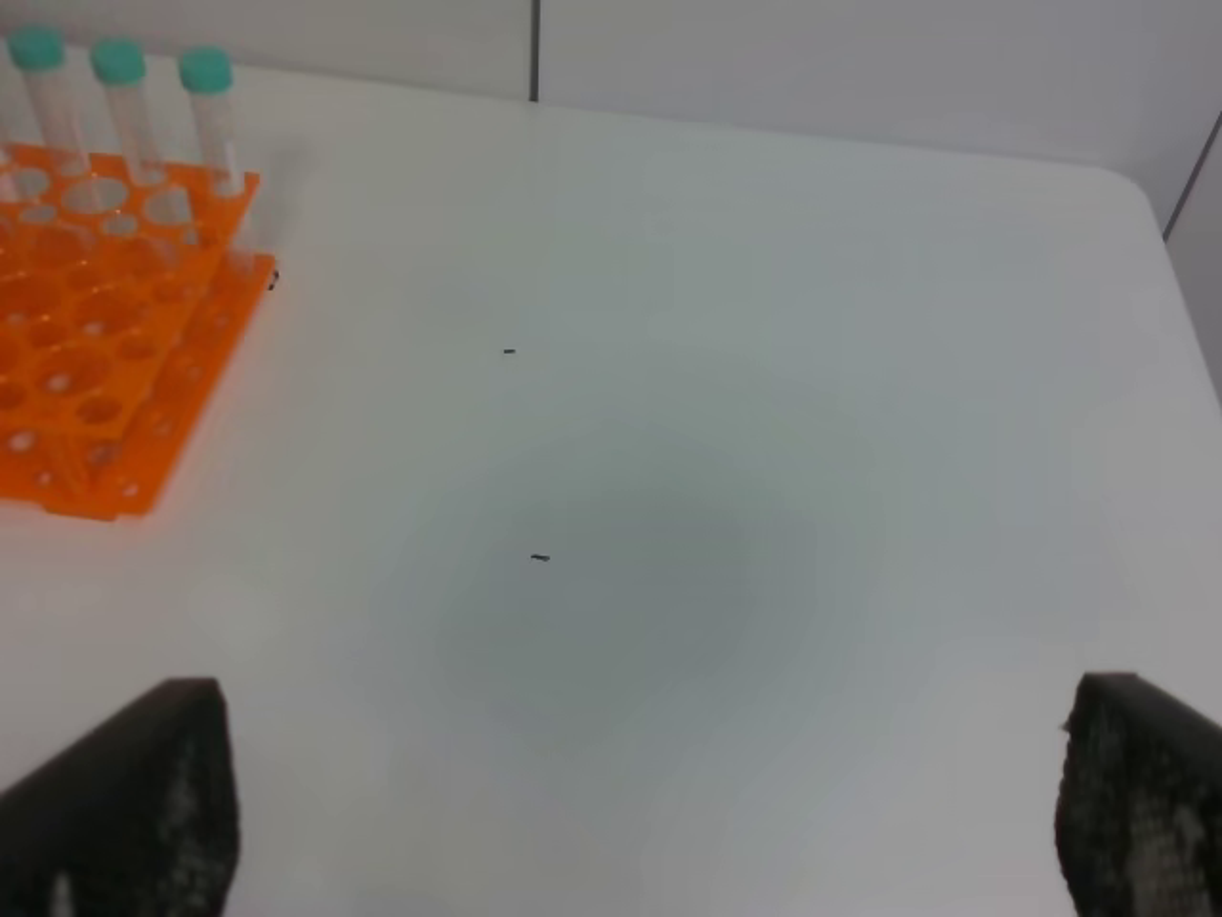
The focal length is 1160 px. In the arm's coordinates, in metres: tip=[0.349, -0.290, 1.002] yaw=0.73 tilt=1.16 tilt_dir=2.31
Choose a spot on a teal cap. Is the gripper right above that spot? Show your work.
Teal cap: at (205, 71)
Spot straight below the gripper: below the image
Gap right in the image ≈ -0.156 m
Gap up in the image ≈ 0.382 m
Image right, in the arm's axes = (cos(yaw), sin(yaw)) = (cos(0.73), sin(0.73)) = (0.745, 0.667)
Image up, in the arm's axes = (-sin(yaw), cos(yaw)) = (-0.667, 0.745)
Move = gap right × image right + gap up × image up = -0.156 × (0.745, 0.667) + 0.382 × (-0.667, 0.745) = (-0.371, 0.181) m
New position = tip + move = (0.349, -0.290) + (-0.371, 0.181) = (-0.022, -0.109) m
Distance to move = √((-0.371)² + 0.181²) = 0.413 m
Lined up (within 0.02 m)? 0.413 ≥ 0.02, so no
